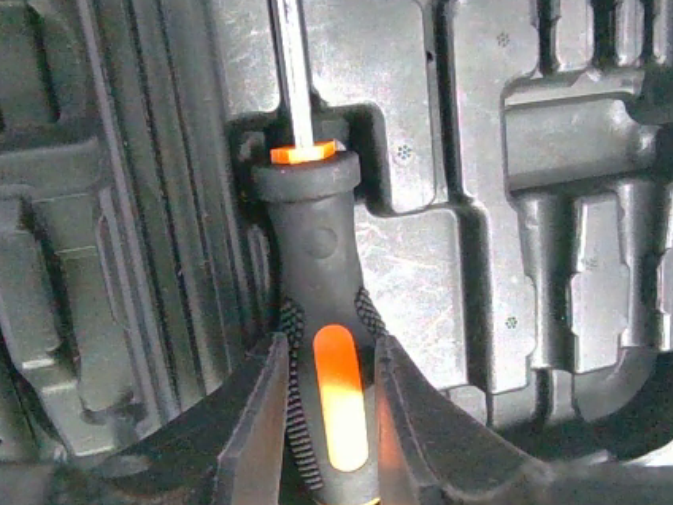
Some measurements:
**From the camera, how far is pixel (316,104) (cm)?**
13.8 cm

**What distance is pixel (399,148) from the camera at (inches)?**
5.7 in

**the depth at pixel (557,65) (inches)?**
6.1 in

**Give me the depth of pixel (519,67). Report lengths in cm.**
14.6 cm

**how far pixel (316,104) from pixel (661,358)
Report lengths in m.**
0.135 m

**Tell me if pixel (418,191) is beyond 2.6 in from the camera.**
Yes

